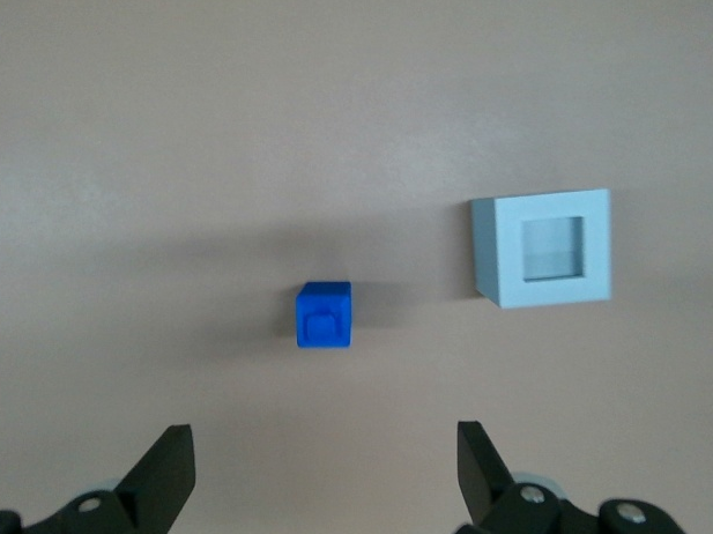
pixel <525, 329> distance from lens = 44.7 centimetres.
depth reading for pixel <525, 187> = 42.7 centimetres.
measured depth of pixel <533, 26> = 40.6 centimetres.
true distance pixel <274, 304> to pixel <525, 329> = 25.3 centimetres.
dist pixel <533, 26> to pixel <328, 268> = 29.6 centimetres.
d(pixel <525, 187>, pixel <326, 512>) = 39.5 centimetres.
